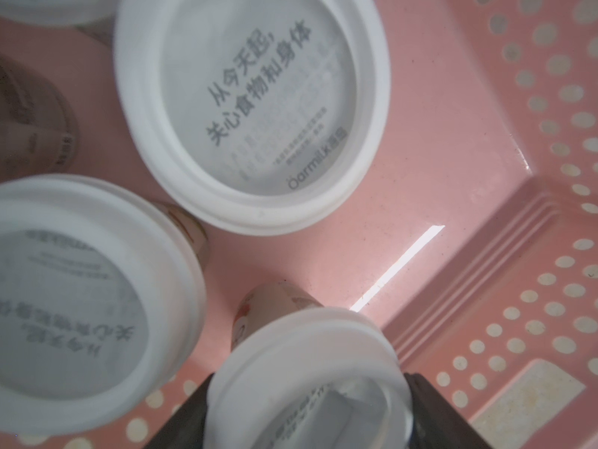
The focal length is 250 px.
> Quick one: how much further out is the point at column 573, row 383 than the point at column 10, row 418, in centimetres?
4.6
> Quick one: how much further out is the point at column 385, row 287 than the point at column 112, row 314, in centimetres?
8.6
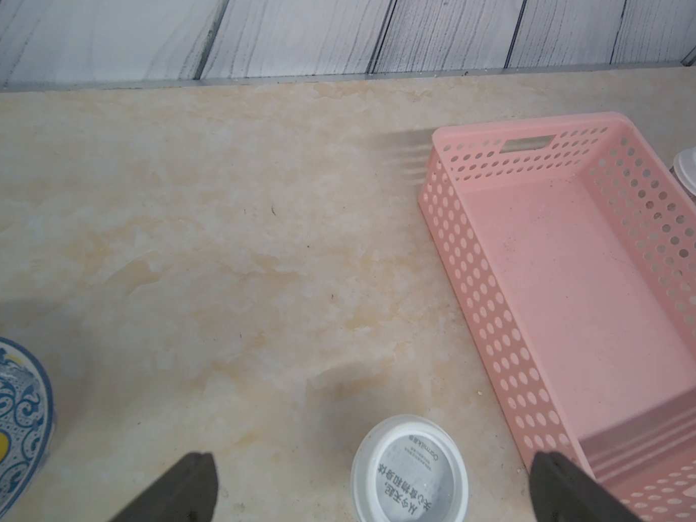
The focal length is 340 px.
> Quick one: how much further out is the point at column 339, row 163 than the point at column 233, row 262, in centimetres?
7.0
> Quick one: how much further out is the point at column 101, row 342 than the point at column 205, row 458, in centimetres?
18.2
